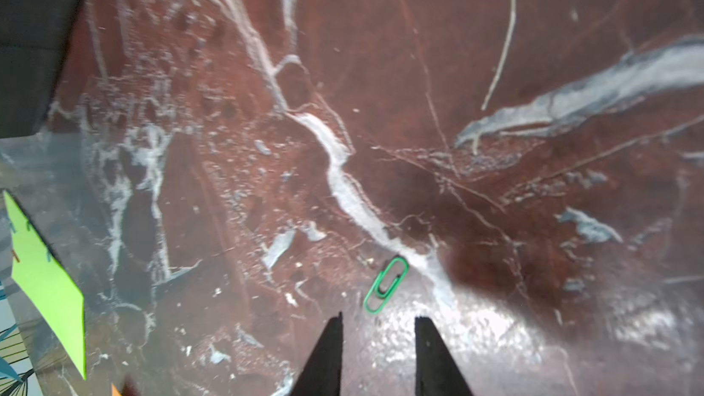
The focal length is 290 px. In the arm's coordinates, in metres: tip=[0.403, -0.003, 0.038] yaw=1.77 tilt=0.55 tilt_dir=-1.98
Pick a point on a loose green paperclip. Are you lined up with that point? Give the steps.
Loose green paperclip: at (386, 285)
Where the gripper would land: (407, 292)
Offset right in the picture ~ -0.009 m
Offset up in the picture ~ 0.000 m
Picture right, in the arm's axes = (cos(yaw), sin(yaw)) = (cos(1.77), sin(1.77)) = (-0.198, 0.980)
Picture up, in the arm's axes = (-sin(yaw), cos(yaw)) = (-0.980, -0.198)
Move = offset right * picture right + offset up * picture up = -0.009 * (-0.198, 0.980) + 0.000 * (-0.980, -0.198) = (0.002, -0.009) m
Target = tip + move = (0.403, -0.003) + (0.002, -0.009) = (0.405, -0.012) m
Length of the move = sqrt(0.002**2 + (-0.009)**2) = 0.009 m
Lined up (within 0.02 m)? 0.009 < 0.02, so yes
